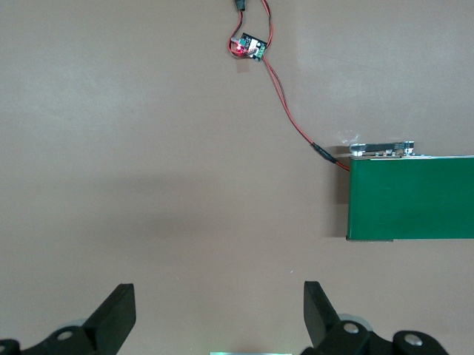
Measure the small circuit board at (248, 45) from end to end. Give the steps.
Real size ≈ 5.1 cm
Edge pixels: (237, 40), (262, 52)
Apparent size = √((262 − 237)² + (52 − 40)²) = 28 px
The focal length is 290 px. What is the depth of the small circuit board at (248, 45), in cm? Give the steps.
Distance = focal length × real size / apparent size = 290 × 5.1 / 28 = 52.8 cm
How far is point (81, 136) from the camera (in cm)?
58.6
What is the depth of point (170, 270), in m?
0.634
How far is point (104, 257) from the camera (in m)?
0.637
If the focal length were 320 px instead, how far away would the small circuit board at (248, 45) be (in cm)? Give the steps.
Distance = focal length × real size / apparent size = 320 × 5.1 / 28 = 58.3 cm
